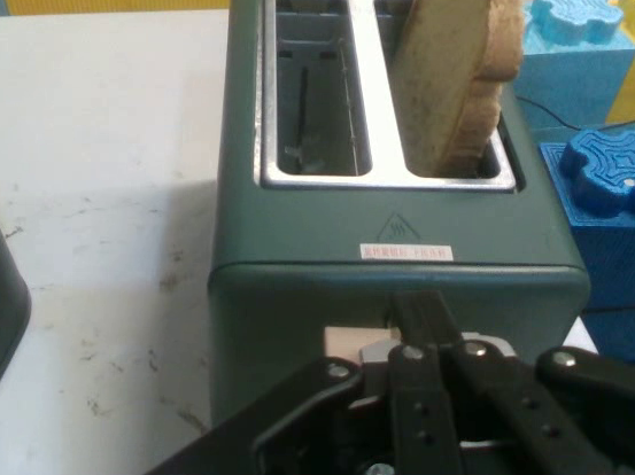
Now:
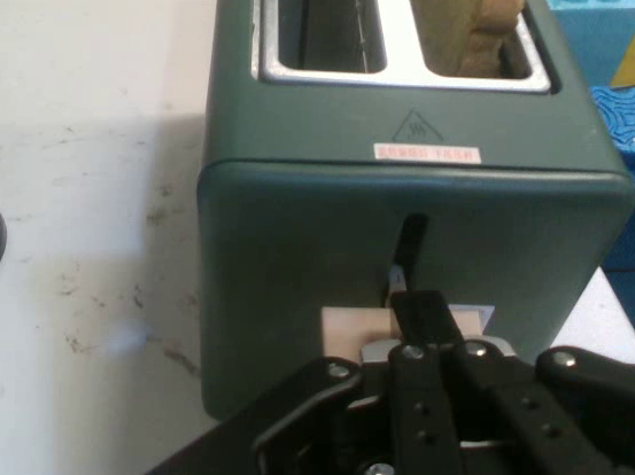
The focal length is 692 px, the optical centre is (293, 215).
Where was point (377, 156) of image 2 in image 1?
[363, 256]
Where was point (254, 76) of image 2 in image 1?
[256, 181]
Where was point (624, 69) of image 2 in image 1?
[618, 105]
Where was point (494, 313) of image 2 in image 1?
hidden
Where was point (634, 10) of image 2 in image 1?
[625, 52]
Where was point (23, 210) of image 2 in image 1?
[46, 279]
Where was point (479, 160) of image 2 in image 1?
[451, 257]
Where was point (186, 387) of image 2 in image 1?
hidden
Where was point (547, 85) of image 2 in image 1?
[512, 183]
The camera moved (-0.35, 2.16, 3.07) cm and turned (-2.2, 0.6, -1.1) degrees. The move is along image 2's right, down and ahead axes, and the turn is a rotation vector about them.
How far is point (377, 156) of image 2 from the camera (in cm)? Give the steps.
Same point in image 1: (363, 256)
Lens distortion: small
Corrected for the turn = (363, 256) rotated by (2.2, -0.6, 1.1) degrees = (355, 231)
Shift in y = 231 − 156 = 75 px
Pixels from centre = 231 − 215 = 16 px
Depth = (focal length × move down − pixels from centre × move ahead) ÷ shift = (692 × 2.16 − 16 × 3.07) ÷ 75 = (1494.72 − 49.12) ÷ 75 = 1445.6 ÷ 75 = 19.3 cm
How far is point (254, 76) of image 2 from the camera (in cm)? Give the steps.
Same point in image 1: (256, 181)
Lens distortion: small
Corrected for the turn = (256, 181) rotated by (2.2, -0.6, 1.1) degrees = (250, 153)
Shift in y = 153 − 76 = 77 px
Pixels from centre = 153 − 215 = -62 px
Depth = (focal length × move down − pixels from centre × move ahead) ÷ shift = (692 × 2.16 − (-62) × 3.07) ÷ 77 = (1494.72 − (-190.34)) ÷ 77 = 1685.06 ÷ 77 = 21.9 cm
